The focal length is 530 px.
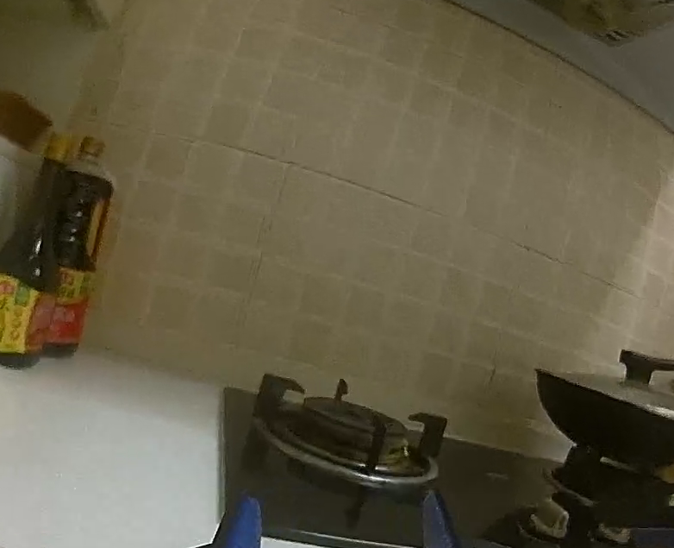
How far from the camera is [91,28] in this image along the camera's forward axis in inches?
29.23

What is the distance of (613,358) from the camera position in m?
0.976

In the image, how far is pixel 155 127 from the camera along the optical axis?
79.4 cm

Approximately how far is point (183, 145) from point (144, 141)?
6.3 centimetres

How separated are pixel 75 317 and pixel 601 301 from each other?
0.929 meters

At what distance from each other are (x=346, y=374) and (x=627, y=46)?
82.3 cm

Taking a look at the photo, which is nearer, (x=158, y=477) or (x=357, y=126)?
(x=158, y=477)

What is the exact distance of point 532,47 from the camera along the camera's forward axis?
93.1 centimetres

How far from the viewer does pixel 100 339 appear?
2.538ft

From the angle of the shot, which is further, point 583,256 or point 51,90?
point 583,256

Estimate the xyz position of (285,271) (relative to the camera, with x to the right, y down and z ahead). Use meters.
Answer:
(-0.081, -0.005, 0.839)

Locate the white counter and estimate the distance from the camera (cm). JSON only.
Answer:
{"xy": [70, 485], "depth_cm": 30.9}

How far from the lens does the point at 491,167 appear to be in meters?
0.911

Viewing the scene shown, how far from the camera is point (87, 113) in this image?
0.769 meters

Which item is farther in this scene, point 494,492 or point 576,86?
point 576,86

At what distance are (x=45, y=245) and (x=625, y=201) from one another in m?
1.026

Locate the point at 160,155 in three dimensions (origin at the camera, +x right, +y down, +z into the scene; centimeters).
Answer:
(-27.5, -19.4, 79.6)

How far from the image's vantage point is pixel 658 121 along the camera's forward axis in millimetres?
999
